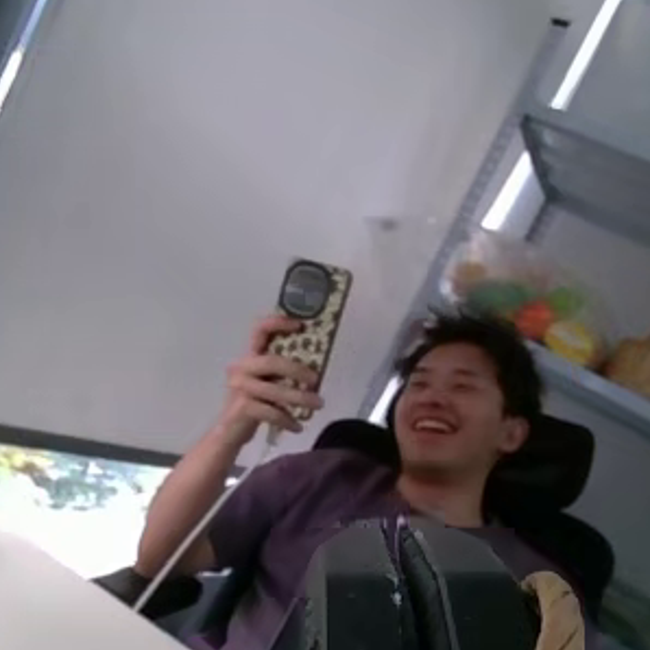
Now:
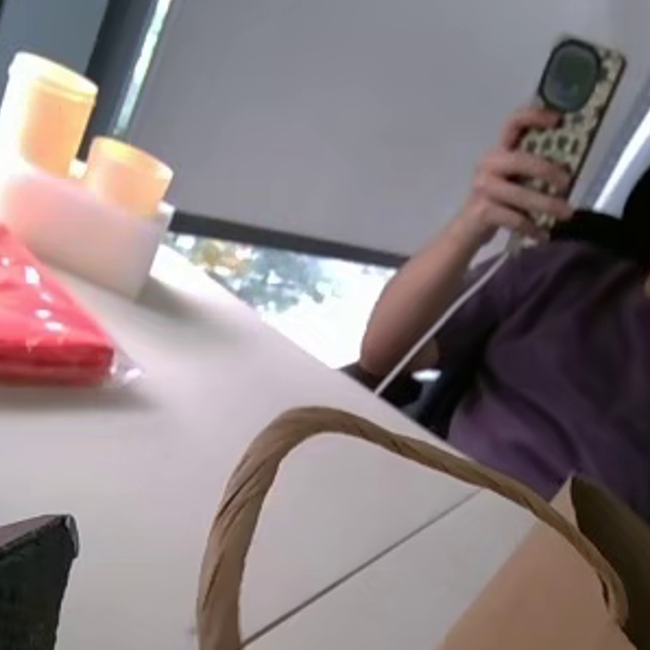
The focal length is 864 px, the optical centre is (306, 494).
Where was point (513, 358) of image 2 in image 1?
[287, 559]
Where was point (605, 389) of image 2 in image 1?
hidden
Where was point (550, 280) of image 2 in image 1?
[319, 487]
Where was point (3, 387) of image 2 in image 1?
out of view
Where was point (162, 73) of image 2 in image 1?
out of view
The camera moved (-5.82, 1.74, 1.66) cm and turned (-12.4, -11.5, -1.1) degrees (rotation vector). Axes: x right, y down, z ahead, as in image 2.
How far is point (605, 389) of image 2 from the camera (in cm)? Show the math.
In image 1: hidden, so can't triangulate
Depth ≈ 98.0 cm
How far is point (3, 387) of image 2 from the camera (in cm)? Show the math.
In image 1: out of view, so can't triangulate
Depth ≈ 43.8 cm
